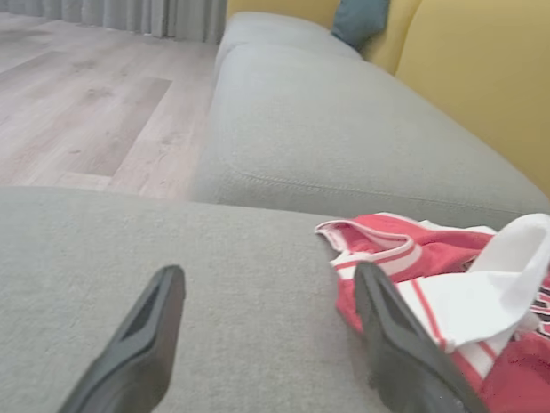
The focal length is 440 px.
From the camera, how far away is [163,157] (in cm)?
141.6

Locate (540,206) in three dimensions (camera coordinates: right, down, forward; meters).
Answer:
(0.407, 0.000, 0.669)

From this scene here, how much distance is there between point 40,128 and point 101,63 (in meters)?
1.078

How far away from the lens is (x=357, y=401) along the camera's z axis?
226 mm

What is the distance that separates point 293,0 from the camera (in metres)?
2.643

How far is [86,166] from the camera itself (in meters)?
1.265

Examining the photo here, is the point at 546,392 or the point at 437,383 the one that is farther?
the point at 546,392

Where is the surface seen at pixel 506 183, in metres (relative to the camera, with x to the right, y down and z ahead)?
(0.359, -0.034, 0.680)

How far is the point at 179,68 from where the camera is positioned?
2537mm

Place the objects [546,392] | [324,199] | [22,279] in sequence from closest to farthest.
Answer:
[546,392] < [22,279] < [324,199]

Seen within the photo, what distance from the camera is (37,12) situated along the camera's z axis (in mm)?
3337

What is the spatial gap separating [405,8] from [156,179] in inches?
41.91

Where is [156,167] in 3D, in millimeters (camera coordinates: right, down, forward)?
(-360, -117, 1334)

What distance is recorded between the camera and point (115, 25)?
341.2 centimetres

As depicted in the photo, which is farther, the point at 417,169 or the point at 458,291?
the point at 417,169

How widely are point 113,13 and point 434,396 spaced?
3.844 meters

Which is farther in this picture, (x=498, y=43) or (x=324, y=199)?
(x=498, y=43)

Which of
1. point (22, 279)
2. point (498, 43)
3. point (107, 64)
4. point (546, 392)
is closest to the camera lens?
point (546, 392)

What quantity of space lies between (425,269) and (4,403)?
0.908ft

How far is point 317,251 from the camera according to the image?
0.365 meters

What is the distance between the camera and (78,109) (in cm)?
168.5

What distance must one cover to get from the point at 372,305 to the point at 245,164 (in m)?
0.533

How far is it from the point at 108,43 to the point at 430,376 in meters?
3.224
